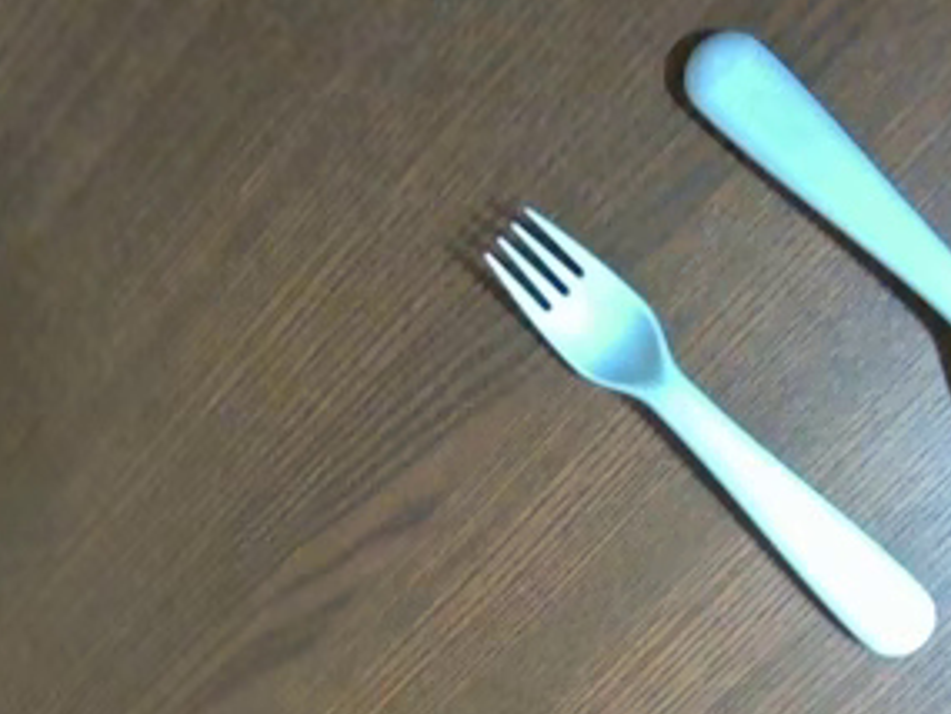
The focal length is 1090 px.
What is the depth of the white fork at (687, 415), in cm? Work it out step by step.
Physical span ≈ 16.0 cm
Edges: (504, 232), (917, 645)
Apparent span = √((917 - 504)² + (645 - 232)²) = 584 px
Depth = focal length × physical span / apparent span = 1090 × 16.0 / 584 = 29.9 cm
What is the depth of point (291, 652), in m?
0.319
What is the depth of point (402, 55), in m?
0.290
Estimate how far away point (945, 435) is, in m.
0.294
